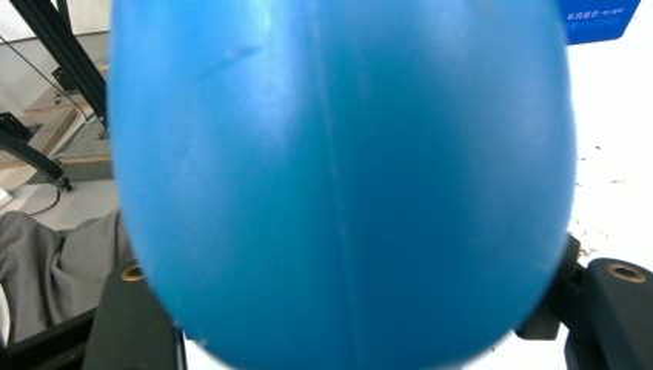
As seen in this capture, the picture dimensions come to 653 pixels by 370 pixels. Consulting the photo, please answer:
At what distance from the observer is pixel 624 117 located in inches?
9.44

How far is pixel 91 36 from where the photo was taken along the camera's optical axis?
248.4 cm

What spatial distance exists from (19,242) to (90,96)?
131.9 cm

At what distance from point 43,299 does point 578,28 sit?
0.573 metres

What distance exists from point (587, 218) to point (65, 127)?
2.012 metres

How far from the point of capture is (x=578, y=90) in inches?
10.59

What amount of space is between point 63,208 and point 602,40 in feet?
5.130

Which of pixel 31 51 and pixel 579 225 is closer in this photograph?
pixel 579 225

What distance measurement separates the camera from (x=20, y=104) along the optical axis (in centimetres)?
177.7

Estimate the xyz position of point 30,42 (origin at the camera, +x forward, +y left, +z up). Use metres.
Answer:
(2.178, 1.932, 0.939)

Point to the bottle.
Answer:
(339, 171)

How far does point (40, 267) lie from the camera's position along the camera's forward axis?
336 mm

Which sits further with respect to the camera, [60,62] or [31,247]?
[60,62]

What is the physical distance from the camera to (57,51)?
124.8 centimetres

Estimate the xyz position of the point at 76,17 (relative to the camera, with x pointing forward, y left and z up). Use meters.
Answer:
(2.385, 1.789, 1.208)

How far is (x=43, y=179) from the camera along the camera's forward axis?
1368 millimetres

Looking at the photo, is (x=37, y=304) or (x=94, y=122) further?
(x=94, y=122)

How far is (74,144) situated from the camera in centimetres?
146.7
